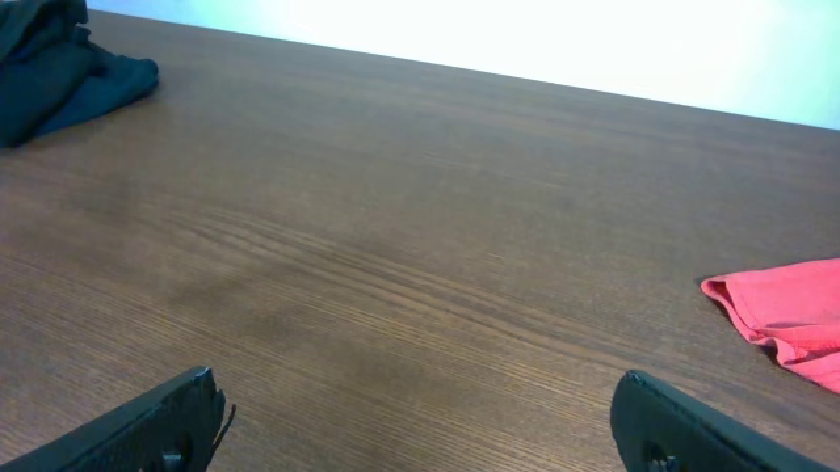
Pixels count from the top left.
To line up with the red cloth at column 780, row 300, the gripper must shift right.
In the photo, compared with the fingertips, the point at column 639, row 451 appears lower.
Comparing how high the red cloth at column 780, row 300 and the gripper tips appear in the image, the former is higher.
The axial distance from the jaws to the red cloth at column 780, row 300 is 0.18 m.
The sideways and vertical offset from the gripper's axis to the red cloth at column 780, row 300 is 0.25 m to the right and 0.09 m down.
